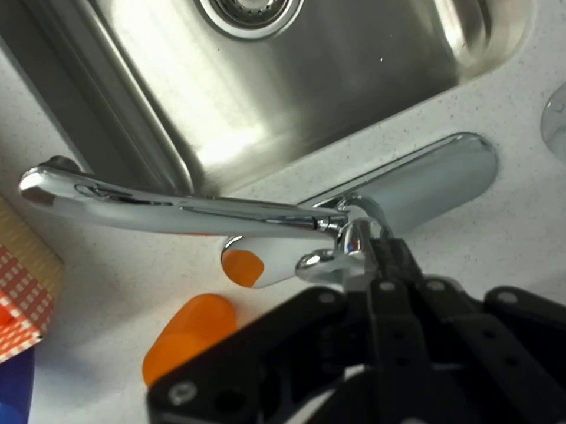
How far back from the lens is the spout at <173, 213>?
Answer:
I'd say 250 mm.
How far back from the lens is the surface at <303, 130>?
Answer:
I'd say 499 mm.
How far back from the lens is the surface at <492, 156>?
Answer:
I'd say 355 mm.
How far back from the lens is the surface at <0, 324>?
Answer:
I'd say 342 mm.
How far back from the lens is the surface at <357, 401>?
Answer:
I'd say 86 mm.
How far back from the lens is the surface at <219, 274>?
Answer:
I'd say 404 mm.
